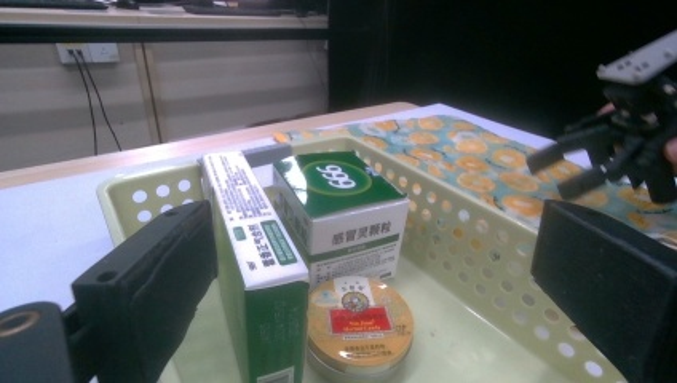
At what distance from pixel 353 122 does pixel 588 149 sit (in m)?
0.39

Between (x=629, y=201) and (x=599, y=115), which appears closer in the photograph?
(x=599, y=115)

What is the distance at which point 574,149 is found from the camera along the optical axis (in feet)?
1.25

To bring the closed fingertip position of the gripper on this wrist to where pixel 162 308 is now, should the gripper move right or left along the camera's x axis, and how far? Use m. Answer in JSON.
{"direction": "left", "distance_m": 0.044}

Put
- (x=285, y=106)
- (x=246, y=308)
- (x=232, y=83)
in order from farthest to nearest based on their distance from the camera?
1. (x=285, y=106)
2. (x=232, y=83)
3. (x=246, y=308)

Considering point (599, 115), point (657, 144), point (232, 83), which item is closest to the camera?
point (657, 144)

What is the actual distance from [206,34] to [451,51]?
0.79m

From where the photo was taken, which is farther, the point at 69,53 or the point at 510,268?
the point at 69,53

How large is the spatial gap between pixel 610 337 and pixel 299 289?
110 mm

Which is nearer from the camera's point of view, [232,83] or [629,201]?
[629,201]

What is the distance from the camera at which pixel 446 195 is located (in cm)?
25.9

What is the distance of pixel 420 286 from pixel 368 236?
2.80 inches

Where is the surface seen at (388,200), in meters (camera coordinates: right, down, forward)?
(0.035, 0.006, 0.244)

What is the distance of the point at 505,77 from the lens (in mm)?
984

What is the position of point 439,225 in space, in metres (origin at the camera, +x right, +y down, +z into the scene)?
(0.079, 0.026, 0.270)

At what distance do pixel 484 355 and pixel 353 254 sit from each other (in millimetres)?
109

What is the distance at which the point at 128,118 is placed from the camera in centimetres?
136.9

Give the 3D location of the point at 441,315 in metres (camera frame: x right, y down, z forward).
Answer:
(0.076, 0.091, 0.256)

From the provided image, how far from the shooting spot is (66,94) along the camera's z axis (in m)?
1.21

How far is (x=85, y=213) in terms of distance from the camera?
0.33m

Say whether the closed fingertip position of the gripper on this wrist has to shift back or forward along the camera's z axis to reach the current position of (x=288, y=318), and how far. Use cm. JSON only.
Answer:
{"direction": "forward", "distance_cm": 4.4}

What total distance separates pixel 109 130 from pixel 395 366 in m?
1.51

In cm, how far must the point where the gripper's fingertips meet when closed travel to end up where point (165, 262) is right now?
6.3

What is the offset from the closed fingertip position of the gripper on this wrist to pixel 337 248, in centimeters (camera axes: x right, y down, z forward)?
(-1.0, 3.1, 12.5)

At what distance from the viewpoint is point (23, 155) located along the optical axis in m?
1.21

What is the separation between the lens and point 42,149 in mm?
1230

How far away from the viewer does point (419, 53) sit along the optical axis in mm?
1286
